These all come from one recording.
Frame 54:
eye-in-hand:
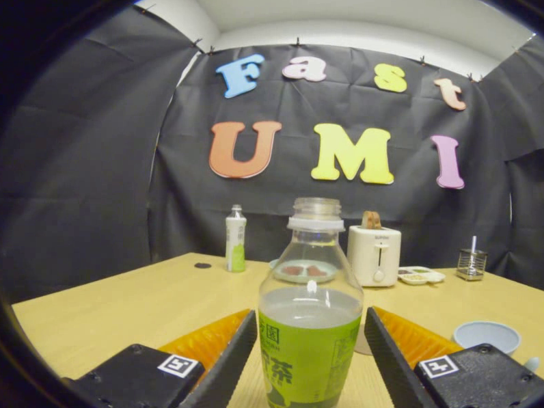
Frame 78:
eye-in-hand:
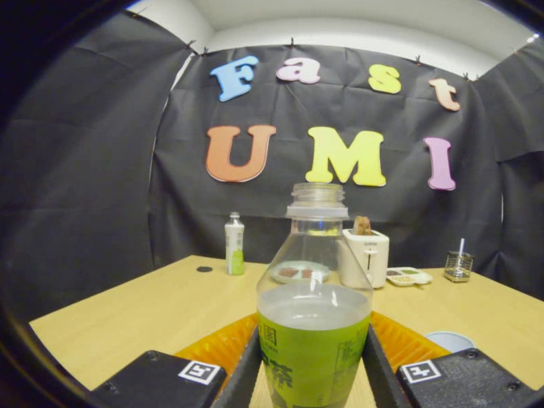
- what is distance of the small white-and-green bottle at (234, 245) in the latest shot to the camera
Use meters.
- roughly 0.697 m
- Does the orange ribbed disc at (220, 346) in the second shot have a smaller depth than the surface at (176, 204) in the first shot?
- yes
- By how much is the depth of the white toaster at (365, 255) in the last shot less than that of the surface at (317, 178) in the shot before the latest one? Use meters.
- 0.345 m
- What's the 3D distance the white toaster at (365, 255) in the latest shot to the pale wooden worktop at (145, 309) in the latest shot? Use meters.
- roughly 0.579 m
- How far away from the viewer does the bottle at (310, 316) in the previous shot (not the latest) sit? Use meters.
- roughly 0.101 m
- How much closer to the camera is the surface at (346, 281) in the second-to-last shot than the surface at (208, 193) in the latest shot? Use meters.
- 0.862 m
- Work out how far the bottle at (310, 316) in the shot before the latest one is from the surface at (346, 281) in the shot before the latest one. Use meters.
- roughly 0.032 m
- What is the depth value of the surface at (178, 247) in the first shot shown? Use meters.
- roughly 0.934 m
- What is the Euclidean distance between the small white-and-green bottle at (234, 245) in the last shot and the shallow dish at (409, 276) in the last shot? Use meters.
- roughly 0.600 m
